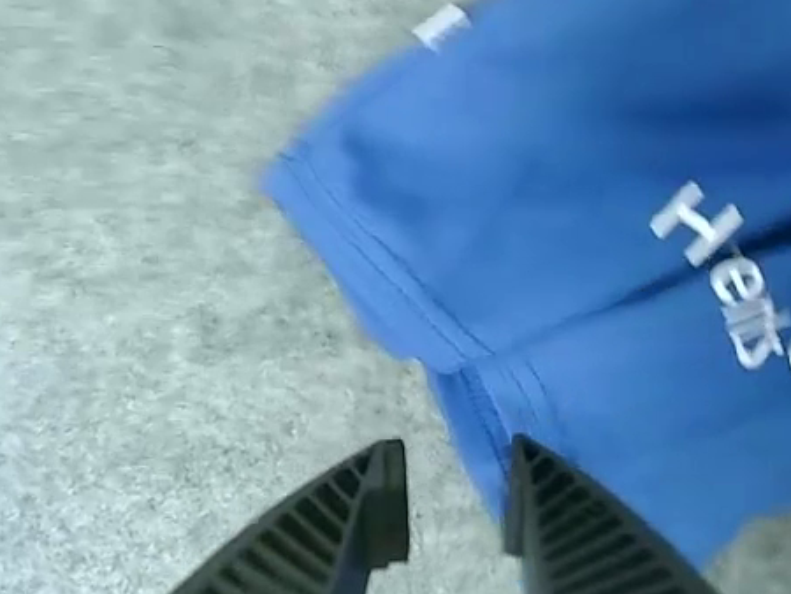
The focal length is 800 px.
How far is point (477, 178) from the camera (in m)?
0.213
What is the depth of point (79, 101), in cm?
22.4
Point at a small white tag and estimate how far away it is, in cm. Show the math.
Position in the image: (440, 23)
Edges: (421, 41), (463, 10)
Size in the image = √((463 − 421)² + (41 − 10)²) = 52 px
Actual size ≈ 1.4 cm
Distance from the camera = focal length × actual size / size in the image = 800 × 1.4 / 52 = 21.5 cm
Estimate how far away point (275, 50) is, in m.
0.221
